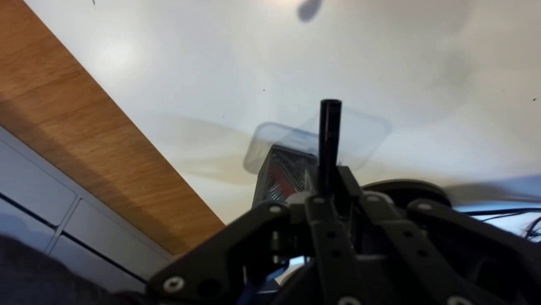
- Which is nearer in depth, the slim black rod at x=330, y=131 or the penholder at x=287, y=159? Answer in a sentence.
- Depth-wise, of the slim black rod at x=330, y=131 and the penholder at x=287, y=159, the nearer is the slim black rod.
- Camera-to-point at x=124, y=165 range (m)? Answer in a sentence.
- In camera coordinates, the point at x=124, y=165 has a depth of 1.582 m.
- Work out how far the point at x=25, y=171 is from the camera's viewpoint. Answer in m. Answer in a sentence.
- The z-distance from the camera to the point at x=25, y=171 is 1.437 m.
